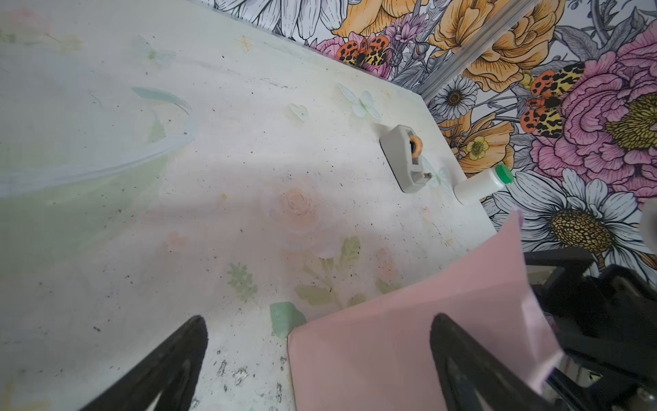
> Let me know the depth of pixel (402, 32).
approximately 572 mm
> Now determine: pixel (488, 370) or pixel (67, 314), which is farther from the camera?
pixel (67, 314)
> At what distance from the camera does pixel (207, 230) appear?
approximately 221 mm
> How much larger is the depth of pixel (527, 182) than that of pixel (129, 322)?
approximately 437 mm
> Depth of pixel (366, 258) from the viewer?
approximately 315 mm
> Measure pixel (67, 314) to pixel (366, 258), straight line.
approximately 282 mm
